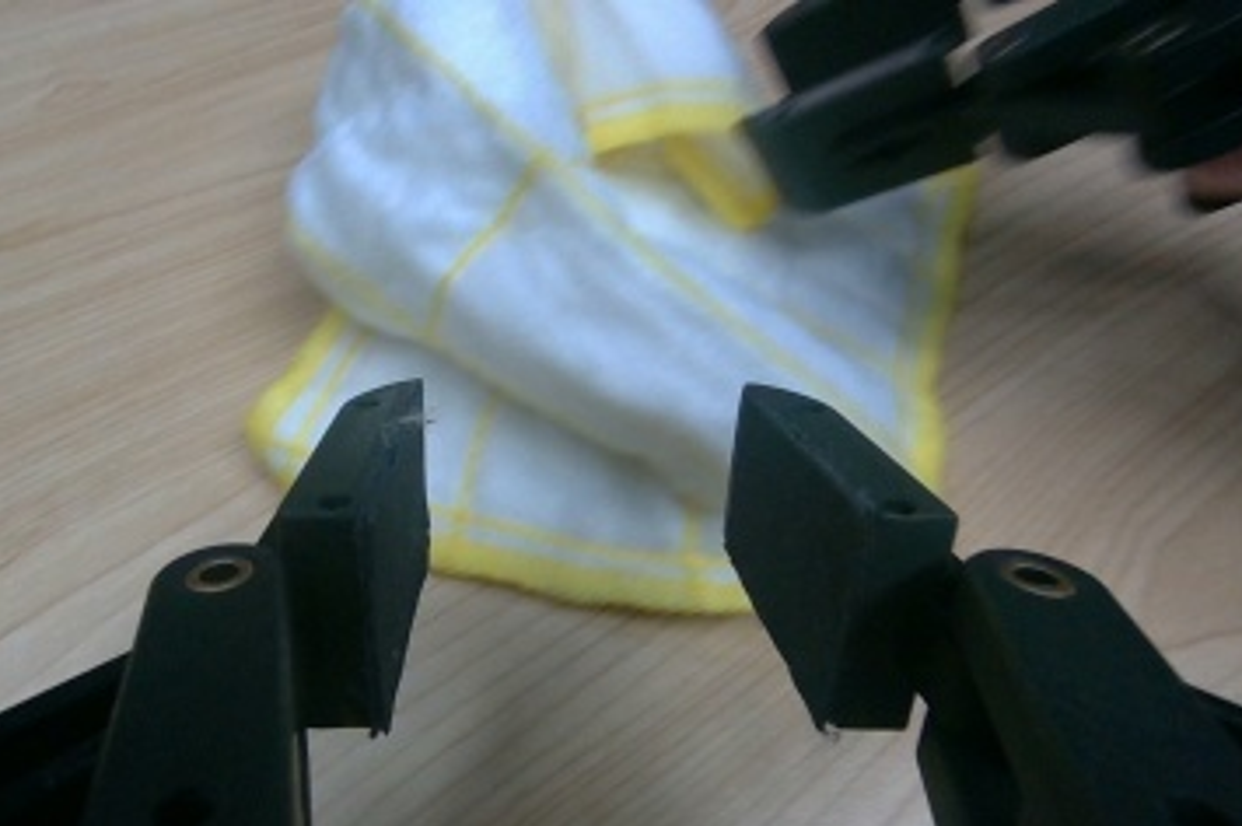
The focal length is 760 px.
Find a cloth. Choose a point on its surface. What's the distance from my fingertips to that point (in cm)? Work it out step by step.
Where the fingertips would meet: at (575, 471), depth ≈ 11.4 cm
Cloth: at (558, 264), depth ≈ 13.4 cm
Forward = object depth - fingertip depth = 13.4 - 11.4 = 2.0 cm
Right of the fingertips ≈ -0.1 cm
Down from the fingertips ≈ -3.5 cm
Total distance = sqrt(forward^2 + right^2 + down^2) = sqrt(2.0^2 + (-0.1)^2 + (-3.5)^2) = 4.0 cm
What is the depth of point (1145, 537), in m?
0.154
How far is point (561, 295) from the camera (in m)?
0.134
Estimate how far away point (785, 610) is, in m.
0.086
